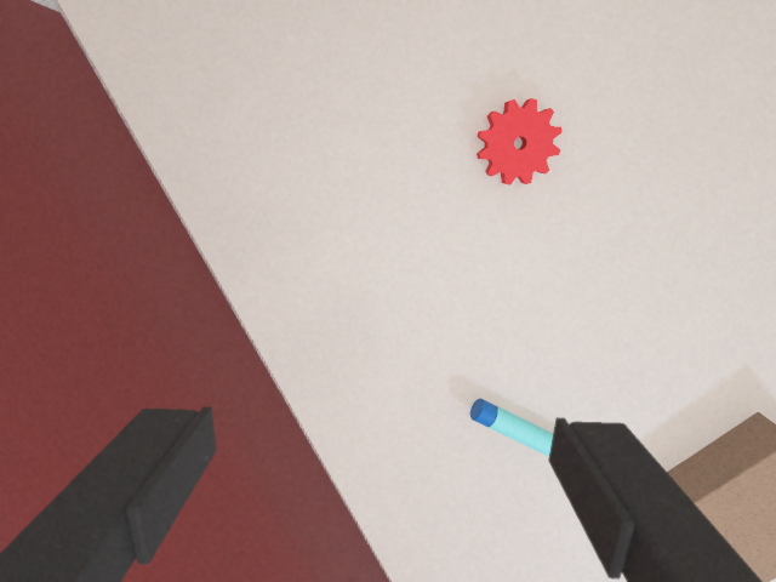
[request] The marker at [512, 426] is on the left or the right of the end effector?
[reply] Right.
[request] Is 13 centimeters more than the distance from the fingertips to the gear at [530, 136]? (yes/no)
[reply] No.
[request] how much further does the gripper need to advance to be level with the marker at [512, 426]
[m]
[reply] 0.196 meters.
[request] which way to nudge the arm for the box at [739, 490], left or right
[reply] Right.
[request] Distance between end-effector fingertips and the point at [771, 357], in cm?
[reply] 37.5 centimeters.
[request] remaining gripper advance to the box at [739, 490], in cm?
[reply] 18.1 centimeters.
